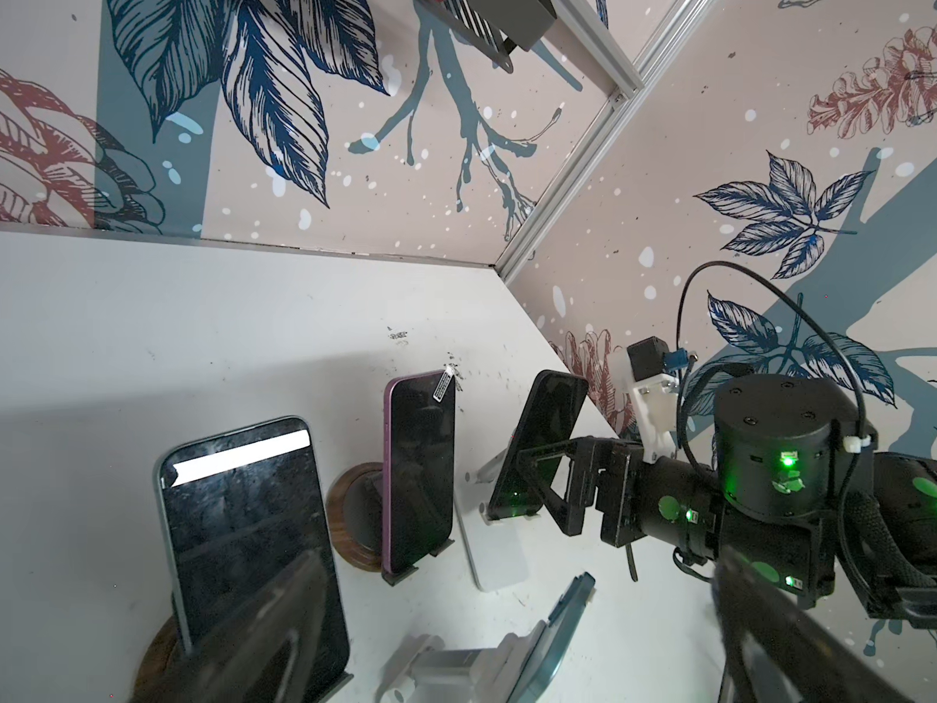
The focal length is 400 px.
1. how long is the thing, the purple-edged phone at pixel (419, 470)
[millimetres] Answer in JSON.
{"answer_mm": 144}
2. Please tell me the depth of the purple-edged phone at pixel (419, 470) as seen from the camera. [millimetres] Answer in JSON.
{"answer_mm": 318}
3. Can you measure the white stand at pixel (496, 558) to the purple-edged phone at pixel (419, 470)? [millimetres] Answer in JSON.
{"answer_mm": 157}
